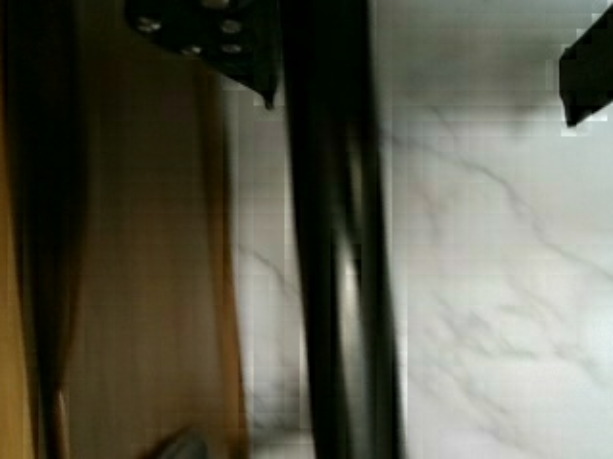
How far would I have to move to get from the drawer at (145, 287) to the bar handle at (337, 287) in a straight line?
I get 4.8 cm.
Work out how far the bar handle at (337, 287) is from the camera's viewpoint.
Depth: 13.0 cm.
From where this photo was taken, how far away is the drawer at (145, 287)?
It's roughly 14.4 cm from the lens.
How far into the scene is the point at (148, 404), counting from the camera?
I'd estimate 14.1 cm.
